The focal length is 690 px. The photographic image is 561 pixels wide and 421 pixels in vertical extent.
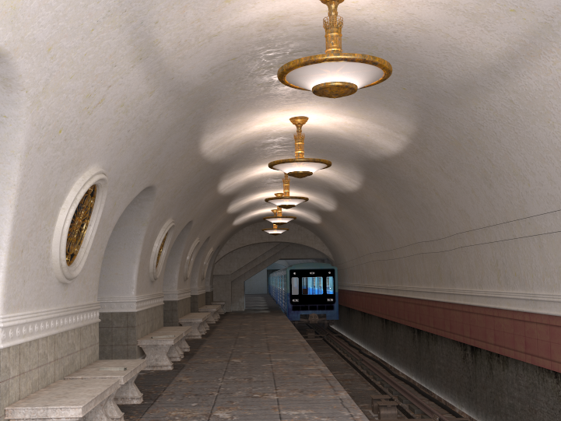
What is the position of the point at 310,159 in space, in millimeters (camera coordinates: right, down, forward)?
(447, -763, 10486)

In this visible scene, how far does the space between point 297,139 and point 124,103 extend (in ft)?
15.5

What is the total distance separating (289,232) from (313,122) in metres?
18.9

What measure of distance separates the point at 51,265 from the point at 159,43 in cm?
236

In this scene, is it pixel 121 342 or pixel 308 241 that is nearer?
pixel 121 342

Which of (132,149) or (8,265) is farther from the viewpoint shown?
(132,149)

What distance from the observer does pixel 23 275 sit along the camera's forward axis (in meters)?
5.82

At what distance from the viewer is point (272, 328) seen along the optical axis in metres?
20.5

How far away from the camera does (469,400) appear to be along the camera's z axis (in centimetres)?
1199

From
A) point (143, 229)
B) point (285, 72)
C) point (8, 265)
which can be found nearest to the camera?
point (8, 265)

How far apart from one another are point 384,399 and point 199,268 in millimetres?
11396

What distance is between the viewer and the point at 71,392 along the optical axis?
6019mm

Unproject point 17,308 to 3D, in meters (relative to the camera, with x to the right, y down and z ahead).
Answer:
(-2.20, 0.82, 5.71)

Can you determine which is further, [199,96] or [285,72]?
[199,96]

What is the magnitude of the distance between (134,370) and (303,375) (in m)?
3.44

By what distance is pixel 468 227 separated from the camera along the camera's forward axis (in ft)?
36.2

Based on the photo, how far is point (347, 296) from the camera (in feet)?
89.6

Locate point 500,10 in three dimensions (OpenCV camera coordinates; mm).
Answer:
(1850, -1678, 5883)

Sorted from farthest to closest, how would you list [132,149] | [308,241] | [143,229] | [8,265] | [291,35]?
1. [308,241]
2. [143,229]
3. [132,149]
4. [291,35]
5. [8,265]

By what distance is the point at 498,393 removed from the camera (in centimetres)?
1056

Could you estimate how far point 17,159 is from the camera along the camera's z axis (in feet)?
16.8

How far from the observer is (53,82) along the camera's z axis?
4.97m

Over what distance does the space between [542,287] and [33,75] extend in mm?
6620
